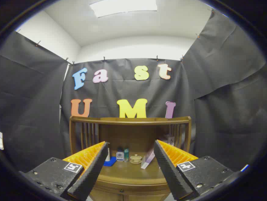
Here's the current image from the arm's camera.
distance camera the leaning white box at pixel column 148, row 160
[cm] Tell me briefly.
It's 48.7 cm away.
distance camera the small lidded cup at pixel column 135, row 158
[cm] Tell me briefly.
It's 57.3 cm away.
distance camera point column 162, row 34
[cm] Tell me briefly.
It's 173.8 cm away.
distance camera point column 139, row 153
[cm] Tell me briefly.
It's 64.0 cm away.
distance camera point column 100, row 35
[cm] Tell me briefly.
It's 183.0 cm away.
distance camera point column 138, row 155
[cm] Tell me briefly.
It's 63.5 cm away.
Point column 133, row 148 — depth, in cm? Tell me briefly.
It's roughly 65.5 cm from the lens.
